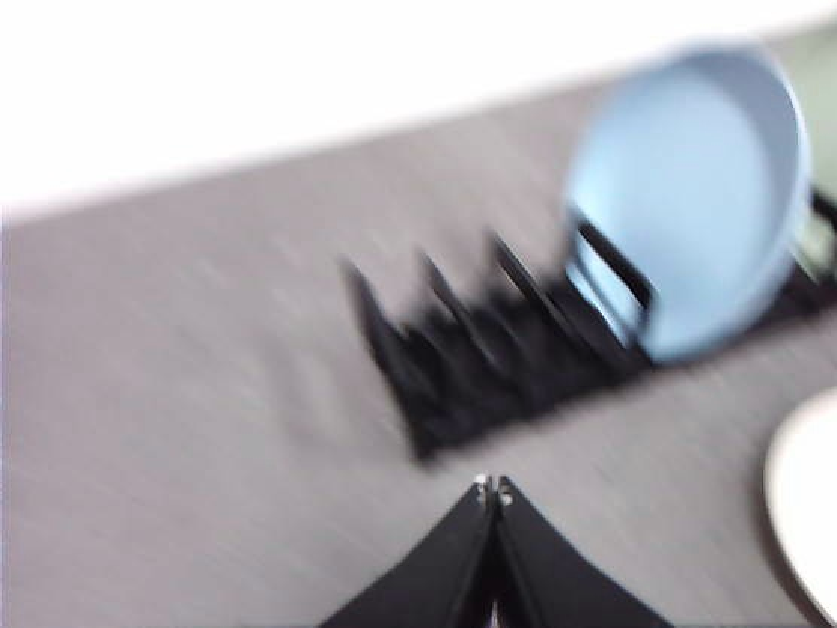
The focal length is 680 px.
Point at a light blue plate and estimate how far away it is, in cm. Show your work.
Position in the image: (690, 172)
Opposite edges: (687, 56), (687, 356)
Size in the image = 356 - 56 = 300 px
Real size: about 20.0 cm
Distance from the camera = focal length * real size / size in the image = 680 * 20.0 / 300 = 45.3 cm
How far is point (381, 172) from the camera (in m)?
0.727
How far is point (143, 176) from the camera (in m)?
0.729
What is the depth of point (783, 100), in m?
0.396
